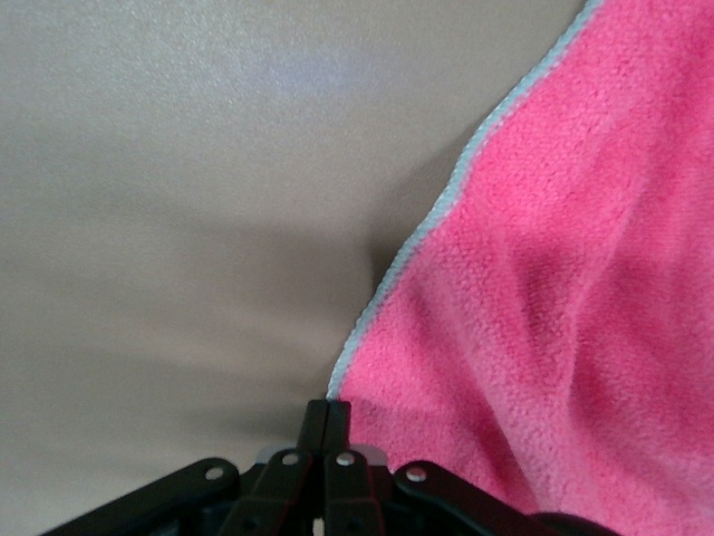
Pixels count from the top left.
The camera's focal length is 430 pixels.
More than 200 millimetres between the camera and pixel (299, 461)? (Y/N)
N

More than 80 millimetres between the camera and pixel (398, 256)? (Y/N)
Y

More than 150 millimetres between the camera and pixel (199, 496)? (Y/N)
N

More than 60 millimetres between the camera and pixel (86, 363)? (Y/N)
Y

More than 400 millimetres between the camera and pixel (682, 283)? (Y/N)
N

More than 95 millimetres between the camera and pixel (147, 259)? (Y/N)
Y

